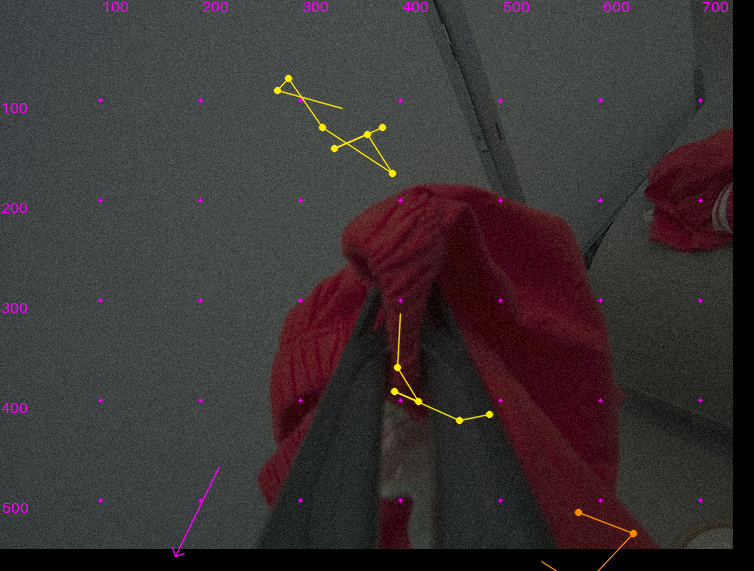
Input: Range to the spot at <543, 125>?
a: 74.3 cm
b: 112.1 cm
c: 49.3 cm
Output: a: 74.3 cm
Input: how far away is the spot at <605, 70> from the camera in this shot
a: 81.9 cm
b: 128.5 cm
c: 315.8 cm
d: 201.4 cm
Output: a: 81.9 cm
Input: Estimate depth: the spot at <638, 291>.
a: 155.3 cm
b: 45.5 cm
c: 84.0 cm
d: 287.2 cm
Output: b: 45.5 cm
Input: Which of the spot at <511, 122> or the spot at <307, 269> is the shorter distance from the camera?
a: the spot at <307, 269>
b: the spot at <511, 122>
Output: a: the spot at <307, 269>
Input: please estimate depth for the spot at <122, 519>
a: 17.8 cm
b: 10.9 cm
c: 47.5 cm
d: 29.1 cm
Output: c: 47.5 cm
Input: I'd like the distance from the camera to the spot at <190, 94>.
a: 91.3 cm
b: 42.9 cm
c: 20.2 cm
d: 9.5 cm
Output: b: 42.9 cm
